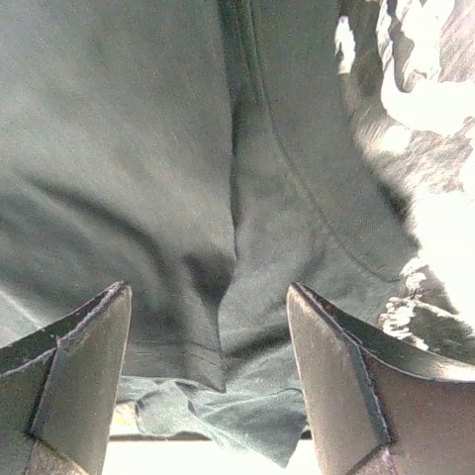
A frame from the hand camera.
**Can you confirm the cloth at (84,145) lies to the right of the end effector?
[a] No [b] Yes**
a

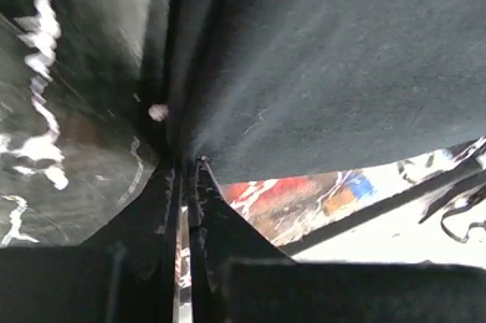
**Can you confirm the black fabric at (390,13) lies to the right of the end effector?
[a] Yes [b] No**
a

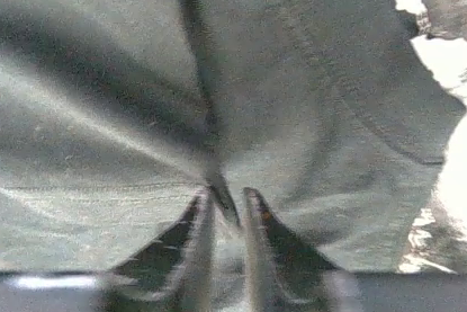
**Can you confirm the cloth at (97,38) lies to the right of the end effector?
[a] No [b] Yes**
a

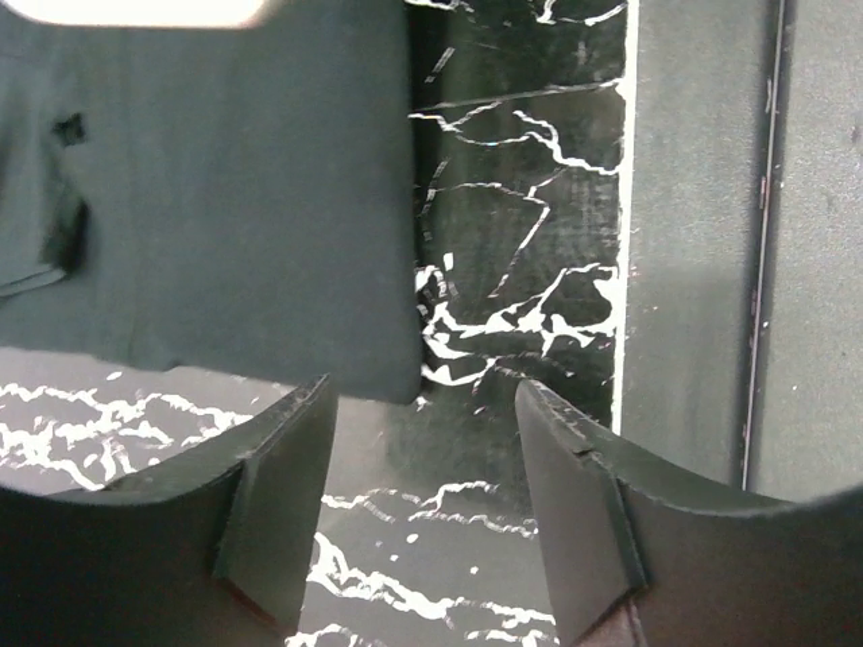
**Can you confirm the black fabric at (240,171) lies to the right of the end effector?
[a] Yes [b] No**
b

